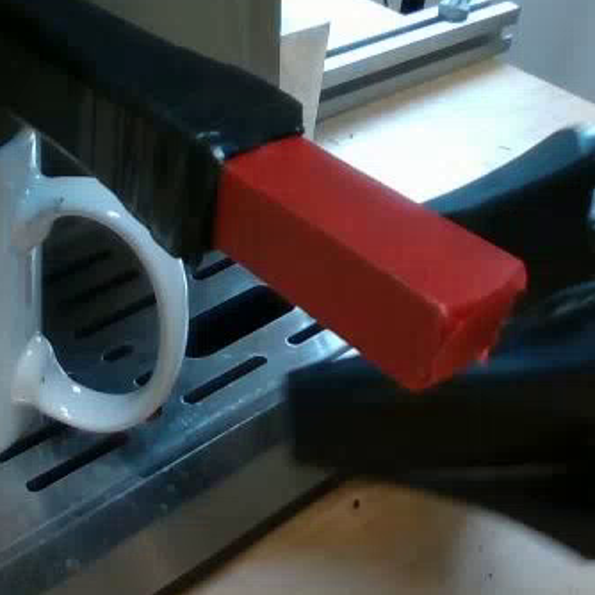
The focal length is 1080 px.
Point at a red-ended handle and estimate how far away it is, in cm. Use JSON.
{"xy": [414, 291], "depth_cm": 15.0}
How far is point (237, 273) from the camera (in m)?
0.389
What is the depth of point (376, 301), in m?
0.155
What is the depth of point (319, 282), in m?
0.162
